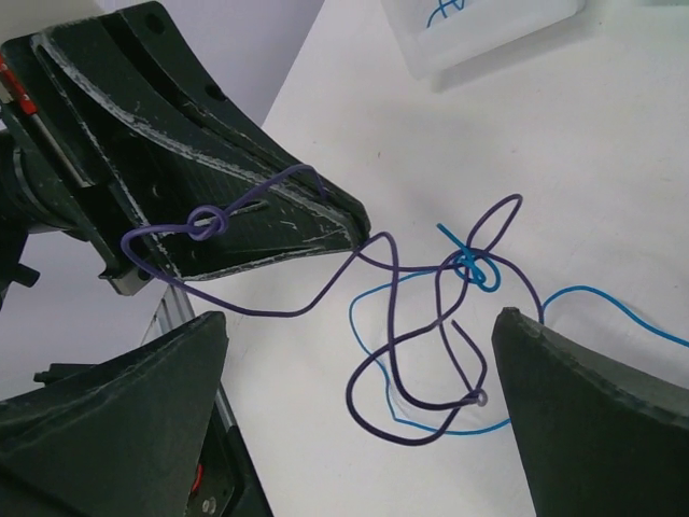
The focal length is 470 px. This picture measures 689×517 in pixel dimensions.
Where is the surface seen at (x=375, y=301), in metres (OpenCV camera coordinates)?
(0.022, 0.030, 0.330)

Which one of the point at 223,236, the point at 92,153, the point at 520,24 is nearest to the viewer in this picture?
the point at 92,153

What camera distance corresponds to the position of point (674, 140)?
204 mm

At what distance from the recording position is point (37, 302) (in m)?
0.645

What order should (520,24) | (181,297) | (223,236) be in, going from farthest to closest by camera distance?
(181,297) → (520,24) → (223,236)

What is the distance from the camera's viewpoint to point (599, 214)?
221 millimetres

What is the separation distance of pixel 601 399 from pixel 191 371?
92mm

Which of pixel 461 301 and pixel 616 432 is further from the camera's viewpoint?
pixel 461 301

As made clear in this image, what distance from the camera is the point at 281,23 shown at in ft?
2.074

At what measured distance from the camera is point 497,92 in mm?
302

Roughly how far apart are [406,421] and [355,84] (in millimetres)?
329

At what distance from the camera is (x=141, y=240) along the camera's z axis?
19.6 cm

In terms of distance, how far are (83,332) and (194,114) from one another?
626mm

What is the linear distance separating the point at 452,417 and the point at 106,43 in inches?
9.04

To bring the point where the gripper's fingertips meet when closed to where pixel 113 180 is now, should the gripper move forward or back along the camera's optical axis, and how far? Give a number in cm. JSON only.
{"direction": "forward", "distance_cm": 2.7}

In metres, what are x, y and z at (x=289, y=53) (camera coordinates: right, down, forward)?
(-0.077, -0.285, 0.652)

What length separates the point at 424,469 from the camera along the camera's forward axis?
252mm

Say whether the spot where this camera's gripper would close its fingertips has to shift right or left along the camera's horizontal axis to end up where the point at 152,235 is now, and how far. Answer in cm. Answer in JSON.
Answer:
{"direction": "left", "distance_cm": 8.1}

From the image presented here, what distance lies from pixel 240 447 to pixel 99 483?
36.1 cm

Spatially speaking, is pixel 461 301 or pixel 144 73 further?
pixel 461 301

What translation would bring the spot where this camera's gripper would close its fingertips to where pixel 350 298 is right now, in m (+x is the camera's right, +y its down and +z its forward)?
(-0.001, 0.012, 0.204)

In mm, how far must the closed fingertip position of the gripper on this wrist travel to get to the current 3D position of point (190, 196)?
88

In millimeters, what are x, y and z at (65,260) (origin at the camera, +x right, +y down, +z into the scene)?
(-374, 2, 637)

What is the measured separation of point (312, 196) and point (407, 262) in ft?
0.531

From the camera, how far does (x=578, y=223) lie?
22.8cm

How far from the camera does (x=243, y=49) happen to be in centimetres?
62.6

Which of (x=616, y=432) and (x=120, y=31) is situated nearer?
(x=616, y=432)
